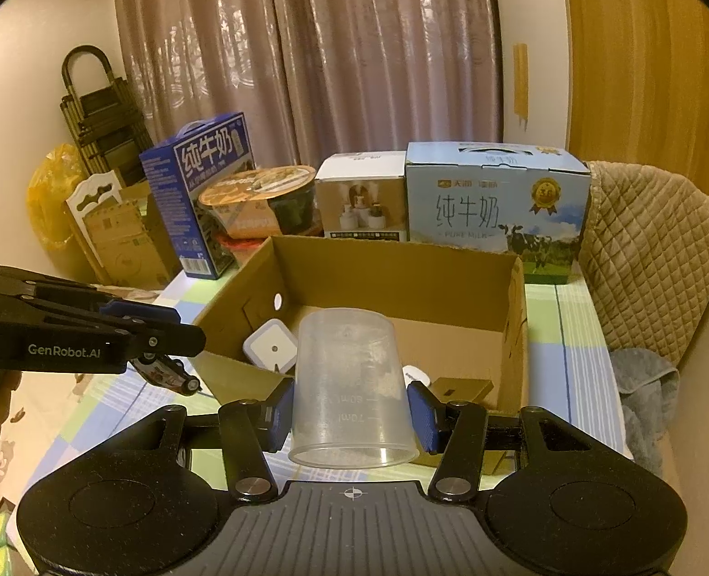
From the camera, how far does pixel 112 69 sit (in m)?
1.285

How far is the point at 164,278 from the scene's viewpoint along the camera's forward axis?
1.172m

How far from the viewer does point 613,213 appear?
473 mm

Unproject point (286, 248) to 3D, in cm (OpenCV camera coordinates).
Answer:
(-9.5, -5.5, 46.9)

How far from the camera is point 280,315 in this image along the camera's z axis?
0.511m

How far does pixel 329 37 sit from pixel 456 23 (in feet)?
1.648

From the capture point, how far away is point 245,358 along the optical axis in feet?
1.393

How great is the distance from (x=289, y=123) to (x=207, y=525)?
1.557 metres

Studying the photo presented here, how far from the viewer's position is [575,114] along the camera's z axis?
17.39 inches

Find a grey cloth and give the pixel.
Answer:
(646, 392)

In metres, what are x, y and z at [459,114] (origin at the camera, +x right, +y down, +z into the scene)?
(0.426, -0.711, 1.217)

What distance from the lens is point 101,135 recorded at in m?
1.300

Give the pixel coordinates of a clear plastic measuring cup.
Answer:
(348, 387)

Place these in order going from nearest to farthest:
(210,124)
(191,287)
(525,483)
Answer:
(525,483), (210,124), (191,287)

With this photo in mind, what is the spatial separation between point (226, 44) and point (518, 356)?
1.666m

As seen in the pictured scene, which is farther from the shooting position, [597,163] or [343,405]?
[597,163]

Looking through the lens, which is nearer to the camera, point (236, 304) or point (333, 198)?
point (236, 304)

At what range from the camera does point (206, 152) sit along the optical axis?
542 mm

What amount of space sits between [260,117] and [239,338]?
1.338 metres
